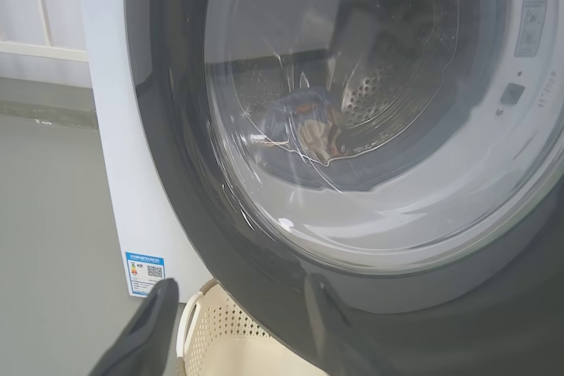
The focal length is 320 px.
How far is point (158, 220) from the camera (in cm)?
48.3
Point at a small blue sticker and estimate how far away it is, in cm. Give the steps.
Pixel: (144, 265)
Opposite edges: (128, 274), (164, 274)
Size in the image = 164 − 128 = 36 px
Physical size ≈ 6.6 cm
Depth = focal length × physical size / size in the image = 320 × 6.6 / 36 = 58.7 cm
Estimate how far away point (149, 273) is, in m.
0.559
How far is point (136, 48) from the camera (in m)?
0.321
